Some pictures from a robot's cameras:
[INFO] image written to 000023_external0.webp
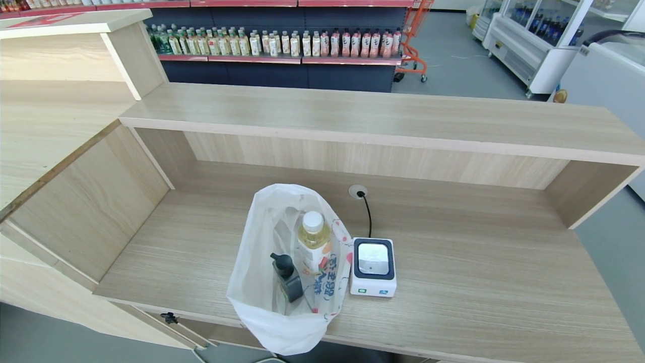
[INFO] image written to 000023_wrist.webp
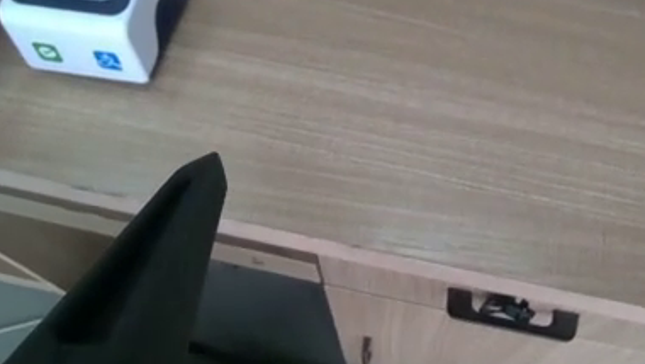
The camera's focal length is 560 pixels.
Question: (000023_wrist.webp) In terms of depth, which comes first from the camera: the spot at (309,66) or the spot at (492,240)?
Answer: I'd say the spot at (492,240).

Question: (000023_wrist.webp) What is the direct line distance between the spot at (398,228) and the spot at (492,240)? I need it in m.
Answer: About 0.065m.

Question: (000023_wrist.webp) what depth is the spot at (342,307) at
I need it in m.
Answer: Around 0.564m.

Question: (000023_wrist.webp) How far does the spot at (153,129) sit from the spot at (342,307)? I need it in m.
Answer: Around 0.258m, point to point.

